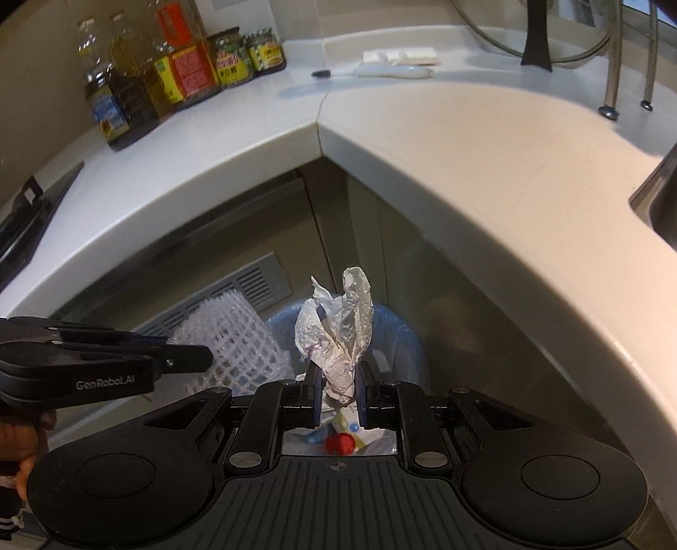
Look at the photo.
(1) How far is the countertop at column 466, row 139 from me, looking through this camera? Reply in plain English.
Solution: The image puts the countertop at column 466, row 139 at a depth of 7.9 inches.
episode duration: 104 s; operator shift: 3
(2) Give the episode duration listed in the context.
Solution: The episode duration is 104 s.
(3) How much distance lies between point column 205, row 95 and point column 160, row 120, point to point? Reply in plain English.
Solution: Between point column 205, row 95 and point column 160, row 120, the distance is 4.0 inches.
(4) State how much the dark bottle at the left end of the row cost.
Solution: Can't tell from the photo.
(5) Distance between the crumpled paper at column 339, row 330 and the countertop at column 466, row 139 please
Reply in plain English.
Solution: The estimated distance from the countertop at column 466, row 139 to the crumpled paper at column 339, row 330 is 6.8 inches.
(6) Which is the far one, point column 243, row 440 or point column 339, row 104? Reply in plain English.
Solution: When point column 243, row 440 and point column 339, row 104 are compared by camera distance, the farther is point column 339, row 104.
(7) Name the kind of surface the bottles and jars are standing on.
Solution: A white countertop.
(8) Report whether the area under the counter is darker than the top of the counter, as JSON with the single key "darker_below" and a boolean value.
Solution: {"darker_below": true}
